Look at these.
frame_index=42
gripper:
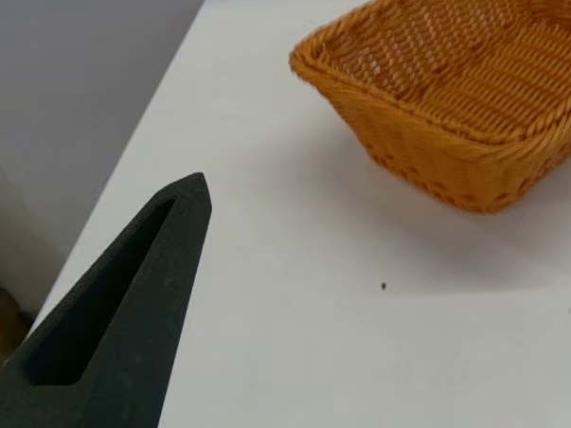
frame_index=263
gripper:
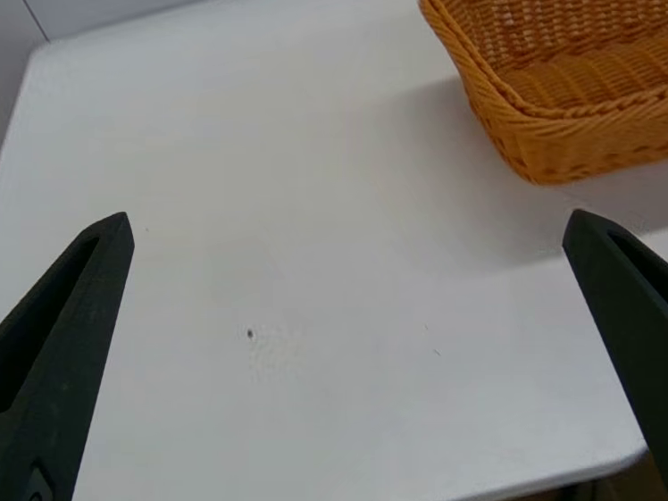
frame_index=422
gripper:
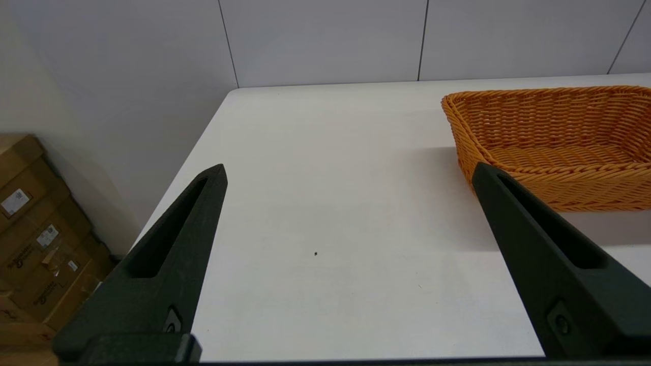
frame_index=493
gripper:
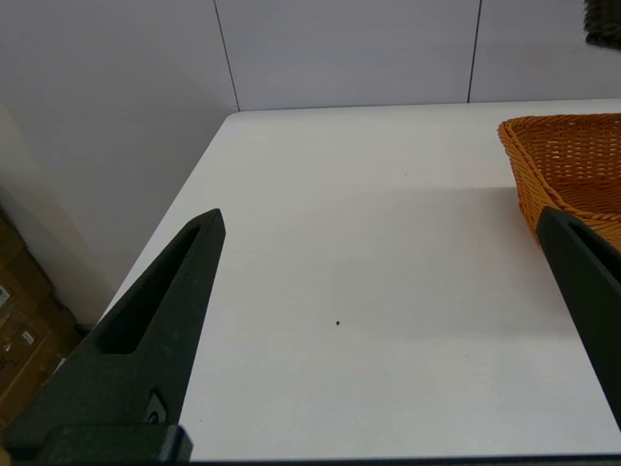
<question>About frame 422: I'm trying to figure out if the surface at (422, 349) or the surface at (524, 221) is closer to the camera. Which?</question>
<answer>The surface at (524, 221)</answer>
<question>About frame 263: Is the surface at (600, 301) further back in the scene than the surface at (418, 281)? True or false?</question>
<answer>False</answer>
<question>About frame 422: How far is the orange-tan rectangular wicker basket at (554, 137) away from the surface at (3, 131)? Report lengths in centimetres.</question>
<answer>122.9 cm</answer>
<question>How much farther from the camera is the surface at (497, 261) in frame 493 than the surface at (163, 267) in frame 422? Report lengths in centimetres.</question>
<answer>32.1 cm</answer>
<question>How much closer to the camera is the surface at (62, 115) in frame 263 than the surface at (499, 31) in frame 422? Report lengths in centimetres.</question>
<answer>9.7 cm</answer>
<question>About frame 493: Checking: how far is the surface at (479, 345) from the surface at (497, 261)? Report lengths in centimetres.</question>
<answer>10.6 cm</answer>
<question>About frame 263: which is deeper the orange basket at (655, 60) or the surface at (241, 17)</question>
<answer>The surface at (241, 17)</answer>
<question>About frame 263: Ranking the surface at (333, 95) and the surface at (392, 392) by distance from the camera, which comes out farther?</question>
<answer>The surface at (333, 95)</answer>
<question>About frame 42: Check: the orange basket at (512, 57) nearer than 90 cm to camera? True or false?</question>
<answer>True</answer>
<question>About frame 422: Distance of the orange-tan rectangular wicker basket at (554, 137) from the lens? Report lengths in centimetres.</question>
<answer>48.1 cm</answer>
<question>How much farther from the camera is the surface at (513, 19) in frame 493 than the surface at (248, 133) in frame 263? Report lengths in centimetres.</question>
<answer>11.2 cm</answer>
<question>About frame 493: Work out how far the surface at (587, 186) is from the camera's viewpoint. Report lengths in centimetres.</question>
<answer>45.4 cm</answer>
